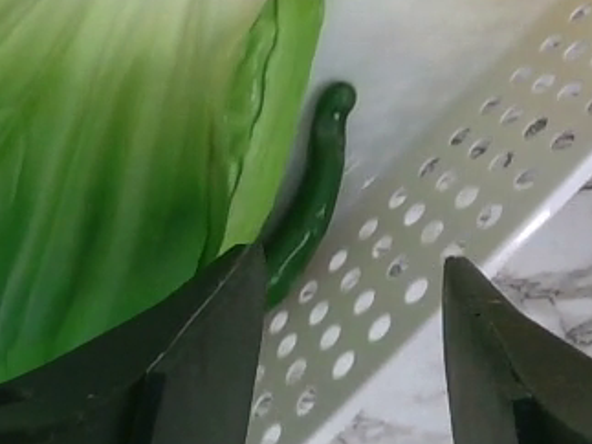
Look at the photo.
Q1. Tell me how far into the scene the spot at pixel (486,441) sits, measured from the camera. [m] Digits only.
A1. 0.072

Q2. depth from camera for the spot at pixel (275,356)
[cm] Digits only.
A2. 24.0

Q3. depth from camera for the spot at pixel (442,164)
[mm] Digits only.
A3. 238

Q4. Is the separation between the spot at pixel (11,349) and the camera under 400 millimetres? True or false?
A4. True.

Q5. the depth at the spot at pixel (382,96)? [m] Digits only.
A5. 0.256

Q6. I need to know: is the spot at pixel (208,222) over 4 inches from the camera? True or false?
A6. True.

